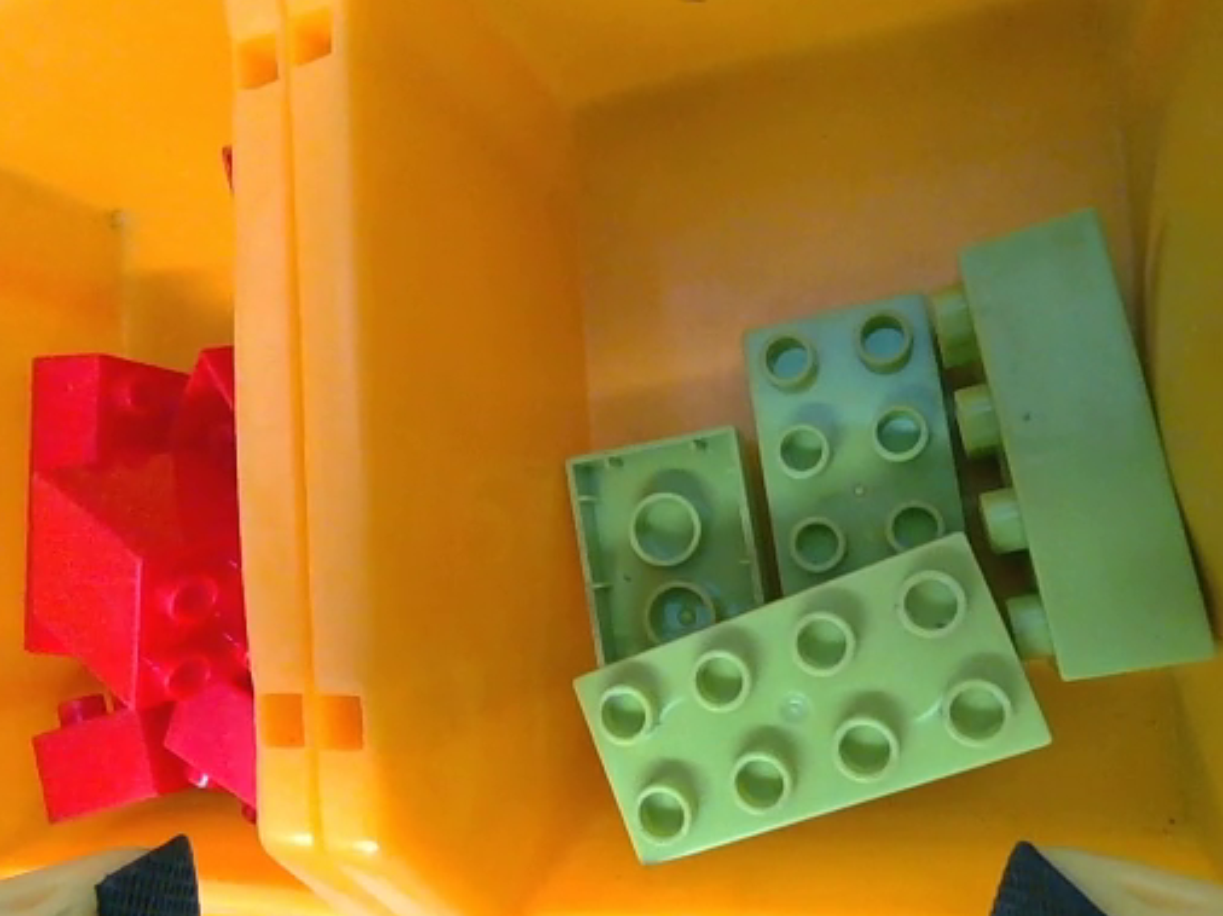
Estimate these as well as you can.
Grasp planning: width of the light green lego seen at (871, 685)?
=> 0.031 metres
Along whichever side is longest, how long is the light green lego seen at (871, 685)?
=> 0.062 metres
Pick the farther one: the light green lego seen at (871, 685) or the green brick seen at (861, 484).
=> the green brick
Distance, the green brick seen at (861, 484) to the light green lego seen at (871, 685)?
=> 0.038 metres
